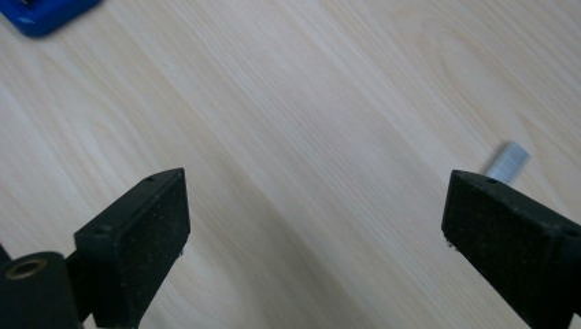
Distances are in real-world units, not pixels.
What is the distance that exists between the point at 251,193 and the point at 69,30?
0.443 feet

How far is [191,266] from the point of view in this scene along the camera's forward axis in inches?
5.71

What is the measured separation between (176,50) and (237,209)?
96 mm

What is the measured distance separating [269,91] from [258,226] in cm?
7.5

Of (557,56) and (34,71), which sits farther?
(557,56)

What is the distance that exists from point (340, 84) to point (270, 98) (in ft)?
0.14

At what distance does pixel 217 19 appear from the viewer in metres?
0.17

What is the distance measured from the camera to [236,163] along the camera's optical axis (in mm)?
157

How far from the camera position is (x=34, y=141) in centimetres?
14.9

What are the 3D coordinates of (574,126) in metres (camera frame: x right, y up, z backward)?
(0.177, 0.023, -0.184)

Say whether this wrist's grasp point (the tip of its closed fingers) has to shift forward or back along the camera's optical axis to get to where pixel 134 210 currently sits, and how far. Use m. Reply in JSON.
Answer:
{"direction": "back", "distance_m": 0.045}

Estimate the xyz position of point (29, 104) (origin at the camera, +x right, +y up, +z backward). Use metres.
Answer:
(-0.134, 0.031, -0.152)

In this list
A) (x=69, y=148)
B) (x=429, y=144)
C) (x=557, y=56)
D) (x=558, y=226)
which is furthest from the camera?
(x=557, y=56)

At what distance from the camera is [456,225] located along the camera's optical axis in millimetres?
88

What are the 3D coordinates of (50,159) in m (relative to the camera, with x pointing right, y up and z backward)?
(-0.120, 0.002, -0.148)

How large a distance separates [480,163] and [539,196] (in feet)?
0.13

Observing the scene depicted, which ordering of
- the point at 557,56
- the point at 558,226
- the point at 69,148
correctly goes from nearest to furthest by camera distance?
the point at 558,226 → the point at 69,148 → the point at 557,56

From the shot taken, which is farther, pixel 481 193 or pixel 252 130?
pixel 252 130

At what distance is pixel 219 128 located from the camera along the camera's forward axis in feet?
0.53

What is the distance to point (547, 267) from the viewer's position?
6.0 cm

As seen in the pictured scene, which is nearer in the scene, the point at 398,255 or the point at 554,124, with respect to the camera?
the point at 398,255

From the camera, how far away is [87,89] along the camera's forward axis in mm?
157

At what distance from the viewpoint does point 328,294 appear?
0.15 m

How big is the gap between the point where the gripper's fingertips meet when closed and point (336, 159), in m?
0.05

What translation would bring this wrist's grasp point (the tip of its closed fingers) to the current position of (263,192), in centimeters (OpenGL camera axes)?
(-2.2, -0.8, -4.3)

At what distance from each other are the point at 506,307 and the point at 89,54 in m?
0.26

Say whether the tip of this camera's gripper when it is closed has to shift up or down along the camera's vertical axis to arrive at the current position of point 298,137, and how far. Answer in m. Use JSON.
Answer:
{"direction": "up", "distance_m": 0.021}
